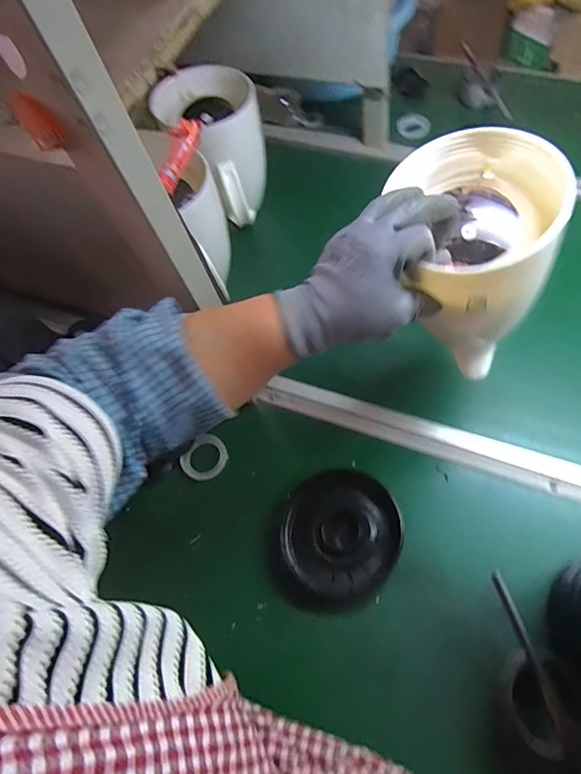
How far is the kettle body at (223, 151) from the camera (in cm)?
67.5
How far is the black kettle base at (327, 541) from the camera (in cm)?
51.8
